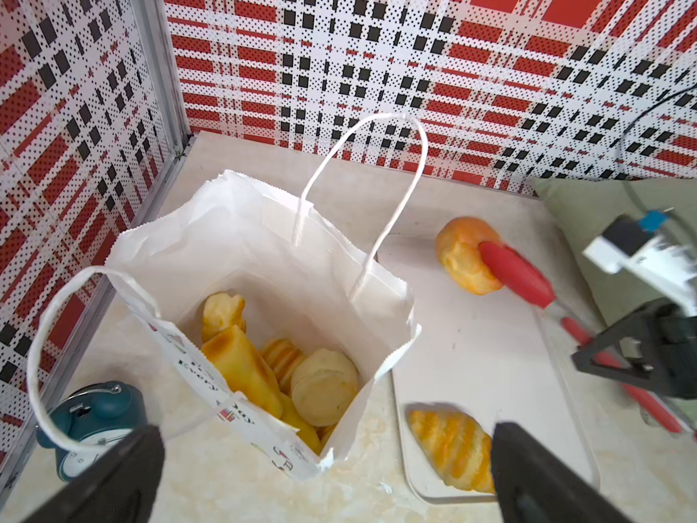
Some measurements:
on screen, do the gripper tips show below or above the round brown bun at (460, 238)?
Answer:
Below
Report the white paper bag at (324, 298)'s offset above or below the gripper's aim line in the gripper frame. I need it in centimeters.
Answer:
Down: 12 centimeters
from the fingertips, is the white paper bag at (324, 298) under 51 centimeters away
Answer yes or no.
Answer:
Yes
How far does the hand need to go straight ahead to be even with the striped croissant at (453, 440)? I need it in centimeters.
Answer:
21 centimeters
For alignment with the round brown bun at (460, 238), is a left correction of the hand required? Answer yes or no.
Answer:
No
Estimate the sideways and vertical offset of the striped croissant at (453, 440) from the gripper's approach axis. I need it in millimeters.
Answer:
Right: 157 millimeters, down: 298 millimeters
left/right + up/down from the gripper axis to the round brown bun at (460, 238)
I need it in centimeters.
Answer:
Right: 16 centimeters, down: 9 centimeters
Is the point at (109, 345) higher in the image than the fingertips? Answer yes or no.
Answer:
Yes
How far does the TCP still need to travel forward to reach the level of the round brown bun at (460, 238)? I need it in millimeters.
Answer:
301 millimeters
